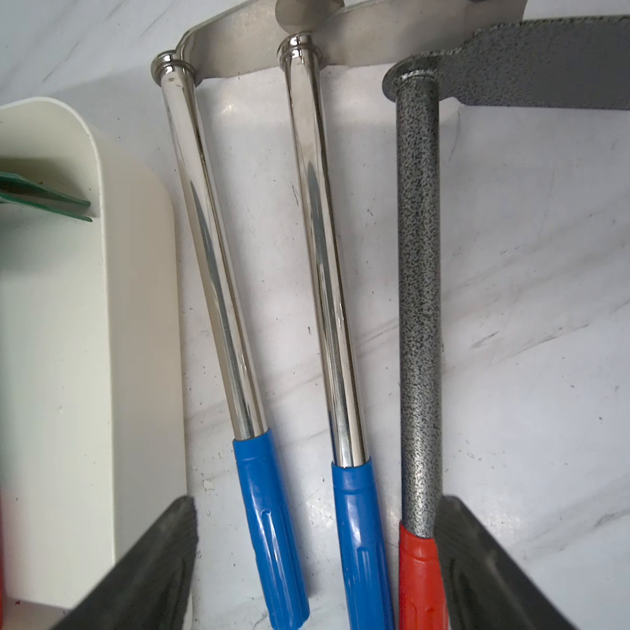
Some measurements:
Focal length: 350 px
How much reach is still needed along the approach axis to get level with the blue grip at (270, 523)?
About 0.080 m.
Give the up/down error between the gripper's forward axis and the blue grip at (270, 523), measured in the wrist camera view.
Down by 0.118 m.
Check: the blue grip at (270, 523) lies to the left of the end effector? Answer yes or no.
Yes.
